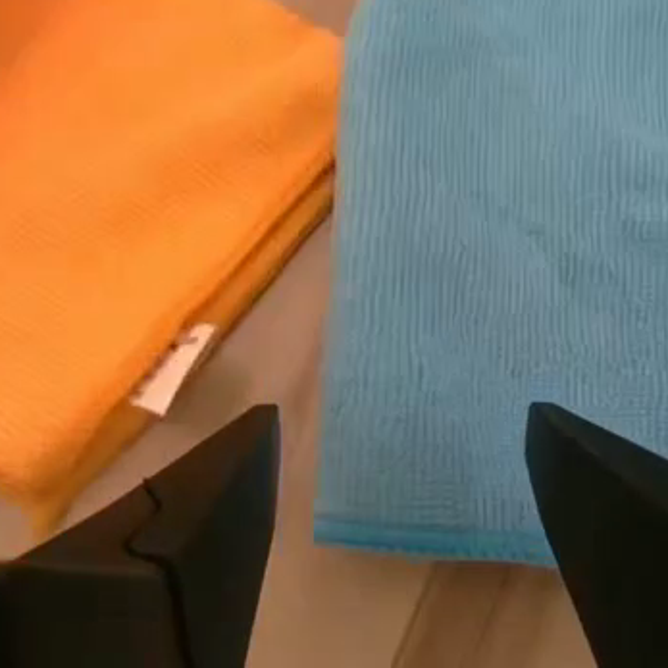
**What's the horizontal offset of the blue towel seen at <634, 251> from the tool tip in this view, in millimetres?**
61mm right

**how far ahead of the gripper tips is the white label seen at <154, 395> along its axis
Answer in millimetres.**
27mm

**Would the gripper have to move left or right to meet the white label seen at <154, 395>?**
left

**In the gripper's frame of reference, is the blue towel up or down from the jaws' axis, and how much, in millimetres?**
20mm up

